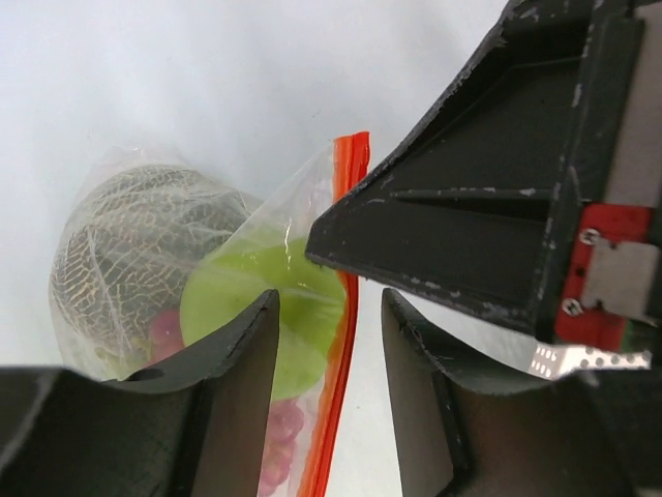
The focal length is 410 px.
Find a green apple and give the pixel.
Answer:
(230, 293)

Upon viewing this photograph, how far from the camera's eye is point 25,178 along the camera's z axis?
0.34 m

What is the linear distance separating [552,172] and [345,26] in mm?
318

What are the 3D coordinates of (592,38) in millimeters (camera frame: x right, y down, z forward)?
(41, -33, 63)

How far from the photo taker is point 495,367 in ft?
0.27

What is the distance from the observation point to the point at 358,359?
0.32 meters

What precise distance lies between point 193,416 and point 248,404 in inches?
1.46

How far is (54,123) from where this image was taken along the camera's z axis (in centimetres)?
33.9

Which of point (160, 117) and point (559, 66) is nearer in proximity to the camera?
point (559, 66)

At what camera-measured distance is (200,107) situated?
338 millimetres

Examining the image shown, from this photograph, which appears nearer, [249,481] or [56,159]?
[249,481]

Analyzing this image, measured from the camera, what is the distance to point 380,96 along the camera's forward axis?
1.102 feet

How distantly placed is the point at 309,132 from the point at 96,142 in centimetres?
18.1

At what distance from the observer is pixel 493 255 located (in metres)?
0.08

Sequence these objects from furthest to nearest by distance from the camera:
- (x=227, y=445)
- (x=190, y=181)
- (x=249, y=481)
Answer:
(x=190, y=181) → (x=249, y=481) → (x=227, y=445)

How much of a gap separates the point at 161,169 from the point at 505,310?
31.6 cm

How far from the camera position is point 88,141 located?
33.7 cm

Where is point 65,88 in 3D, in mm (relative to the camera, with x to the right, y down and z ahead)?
(-233, -136, 341)
